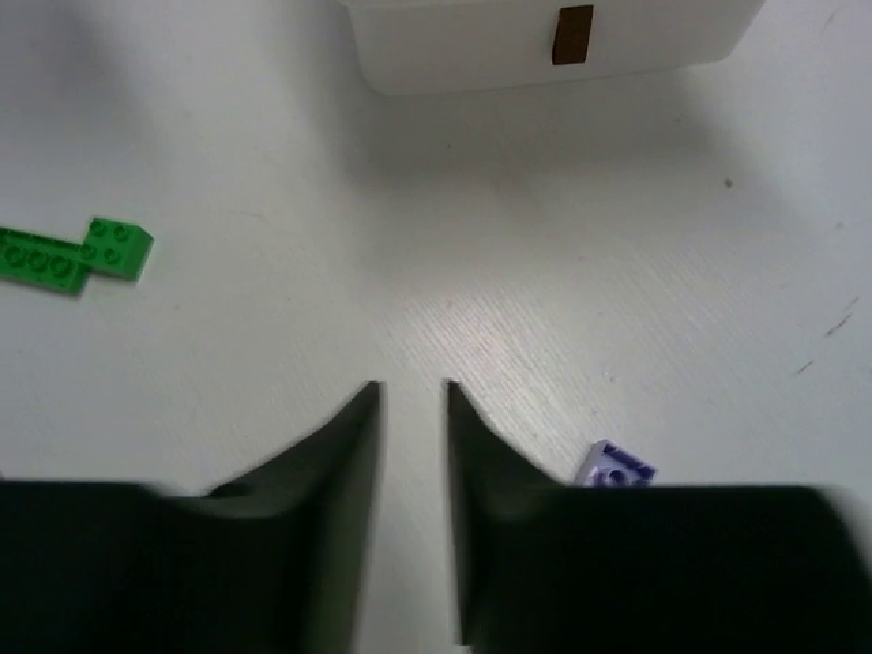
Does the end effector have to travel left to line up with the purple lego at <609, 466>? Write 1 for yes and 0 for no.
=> 0
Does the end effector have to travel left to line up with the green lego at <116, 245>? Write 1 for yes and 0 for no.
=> 1
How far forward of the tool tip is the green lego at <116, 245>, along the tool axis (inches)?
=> 6.7 in
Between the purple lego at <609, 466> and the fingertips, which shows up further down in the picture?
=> the purple lego at <609, 466>
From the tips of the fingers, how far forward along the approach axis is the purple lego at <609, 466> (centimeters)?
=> 4.6 cm
